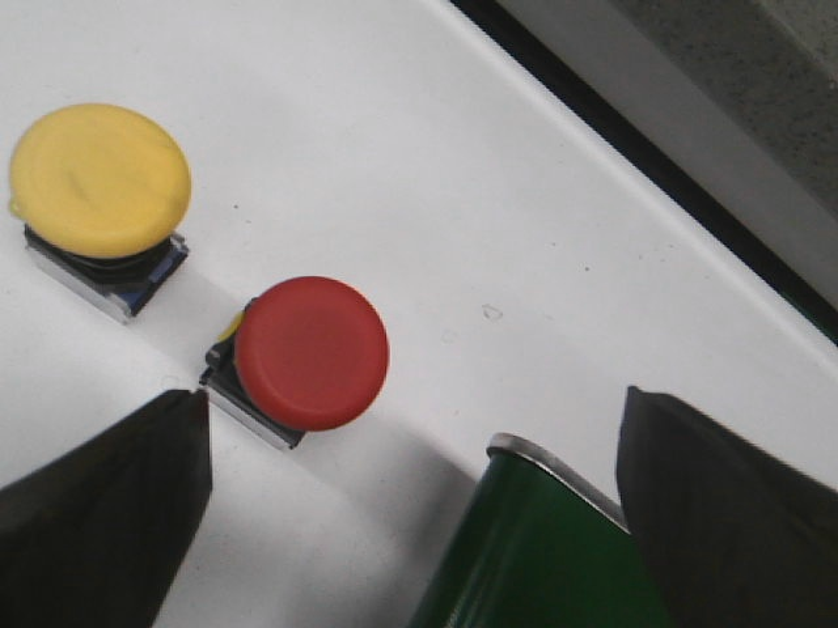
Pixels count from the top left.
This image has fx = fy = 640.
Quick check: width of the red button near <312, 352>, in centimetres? ~3.9 centimetres
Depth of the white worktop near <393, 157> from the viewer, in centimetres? ~27.3 centimetres
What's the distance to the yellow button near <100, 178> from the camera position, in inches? ~6.0 inches
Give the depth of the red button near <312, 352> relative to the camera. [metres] ~0.160 metres
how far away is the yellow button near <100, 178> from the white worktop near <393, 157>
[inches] ~5.5 inches
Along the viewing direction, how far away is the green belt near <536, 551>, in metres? ~0.174 metres
